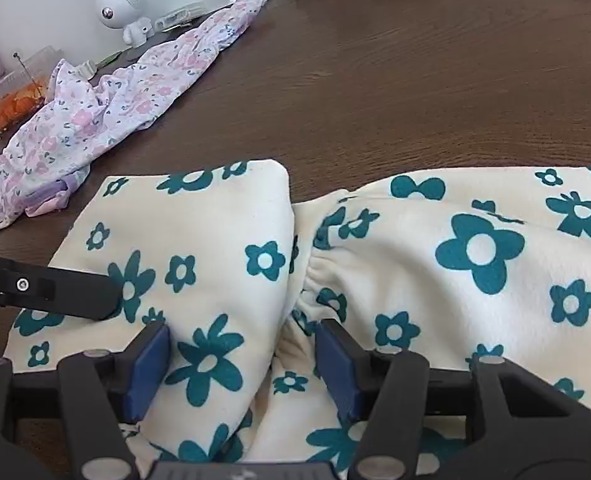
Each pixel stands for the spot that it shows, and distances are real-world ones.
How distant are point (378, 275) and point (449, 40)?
24.8 cm

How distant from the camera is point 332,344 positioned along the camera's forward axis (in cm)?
11.7

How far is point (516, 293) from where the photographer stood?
0.126 metres

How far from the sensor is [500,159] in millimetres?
212

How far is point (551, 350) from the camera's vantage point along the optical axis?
117 millimetres

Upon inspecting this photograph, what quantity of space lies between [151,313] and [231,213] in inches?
1.79

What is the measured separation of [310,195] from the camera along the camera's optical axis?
0.828ft

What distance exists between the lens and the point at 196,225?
0.164 m

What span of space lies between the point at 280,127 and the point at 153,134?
6.13 inches

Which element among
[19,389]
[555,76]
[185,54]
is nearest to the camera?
[19,389]

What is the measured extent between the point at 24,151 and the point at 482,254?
1.535 feet

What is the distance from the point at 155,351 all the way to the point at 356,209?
0.278 feet

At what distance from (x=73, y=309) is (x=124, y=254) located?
3.1 centimetres

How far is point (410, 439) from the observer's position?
6.7 cm

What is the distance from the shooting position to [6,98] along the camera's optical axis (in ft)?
2.627

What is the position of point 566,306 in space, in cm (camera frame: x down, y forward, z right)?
(2.0, 11.9, 7.9)

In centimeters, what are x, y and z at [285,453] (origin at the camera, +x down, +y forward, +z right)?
(6.5, 13.3, -0.2)

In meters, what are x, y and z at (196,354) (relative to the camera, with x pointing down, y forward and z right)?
(0.036, 0.143, -0.031)

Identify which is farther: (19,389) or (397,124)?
(397,124)

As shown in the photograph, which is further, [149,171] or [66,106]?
[66,106]

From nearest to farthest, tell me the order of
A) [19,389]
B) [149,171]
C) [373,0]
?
1. [19,389]
2. [149,171]
3. [373,0]

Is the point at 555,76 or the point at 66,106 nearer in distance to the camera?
the point at 555,76

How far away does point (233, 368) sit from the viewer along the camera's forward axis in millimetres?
139
